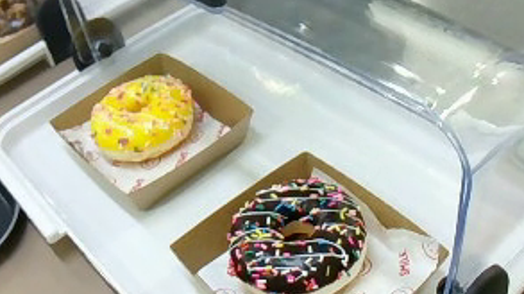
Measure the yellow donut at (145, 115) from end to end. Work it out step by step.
True size ≈ 8.5 cm
Opposite edges: (94, 135), (193, 102)
Size in the image = sqrt((193 - 94)^2 + (135 - 102)^2) = 104 px
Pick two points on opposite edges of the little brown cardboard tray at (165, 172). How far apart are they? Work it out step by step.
True size ≈ 12.8 cm
Opposite edges: (90, 169), (216, 84)
Size in the image = sqrt((216 - 90)^2 + (169 - 84)^2) = 152 px
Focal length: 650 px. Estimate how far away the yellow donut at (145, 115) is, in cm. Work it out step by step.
Distance from the camera = focal length * true size / size in the image = 650 * 8.5 / 104 = 53.1 cm
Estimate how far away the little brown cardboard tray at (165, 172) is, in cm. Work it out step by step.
Distance from the camera = focal length * true size / size in the image = 650 * 12.8 / 152 = 54.7 cm
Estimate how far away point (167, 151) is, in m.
0.53
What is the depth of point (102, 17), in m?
0.59
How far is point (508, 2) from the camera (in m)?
1.95
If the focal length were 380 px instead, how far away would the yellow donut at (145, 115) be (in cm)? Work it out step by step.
Distance from the camera = focal length * true size / size in the image = 380 * 8.5 / 104 = 31.1 cm
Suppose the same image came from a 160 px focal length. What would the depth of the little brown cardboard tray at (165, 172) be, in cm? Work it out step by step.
Distance from the camera = focal length * true size / size in the image = 160 * 12.8 / 152 = 13.5 cm
